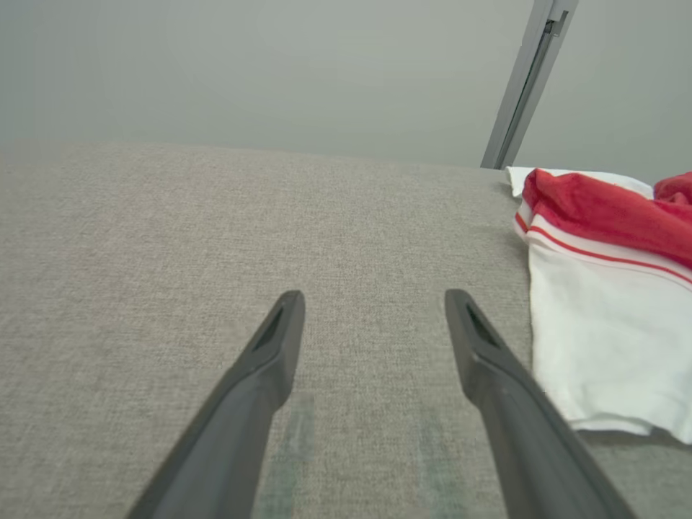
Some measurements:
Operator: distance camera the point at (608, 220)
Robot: 18.4 centimetres
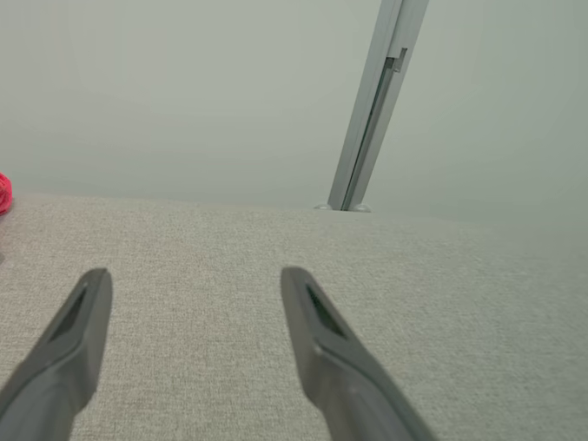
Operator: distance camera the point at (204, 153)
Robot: 68.2 centimetres
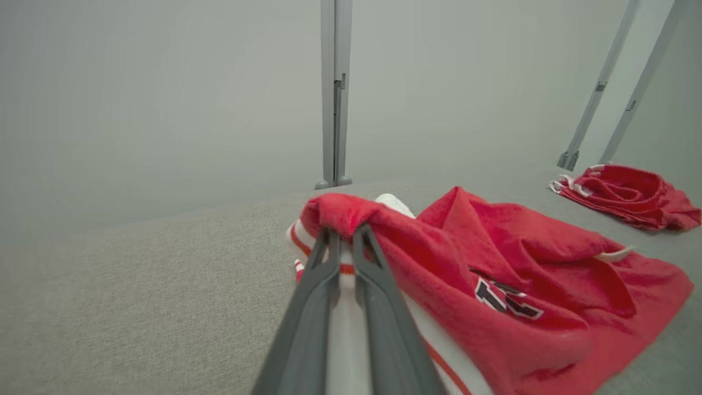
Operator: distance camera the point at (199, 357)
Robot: 17.9 centimetres
